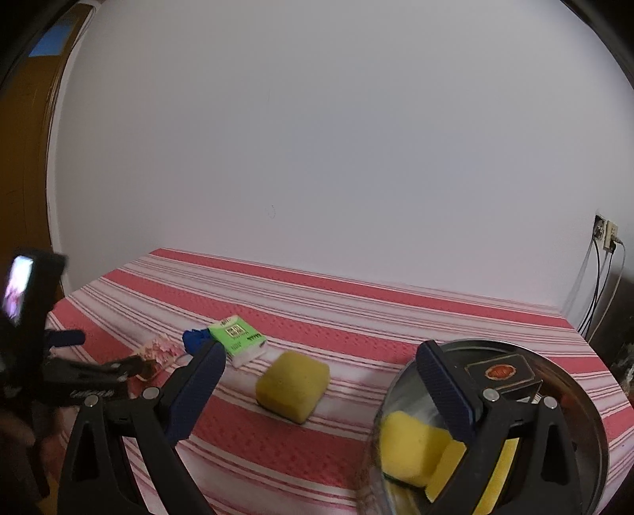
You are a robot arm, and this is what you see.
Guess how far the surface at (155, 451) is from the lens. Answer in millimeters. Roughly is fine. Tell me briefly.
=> 41 mm or so.
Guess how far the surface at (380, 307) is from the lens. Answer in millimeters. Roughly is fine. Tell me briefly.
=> 413 mm or so.
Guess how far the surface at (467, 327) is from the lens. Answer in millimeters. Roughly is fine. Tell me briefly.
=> 360 mm or so.
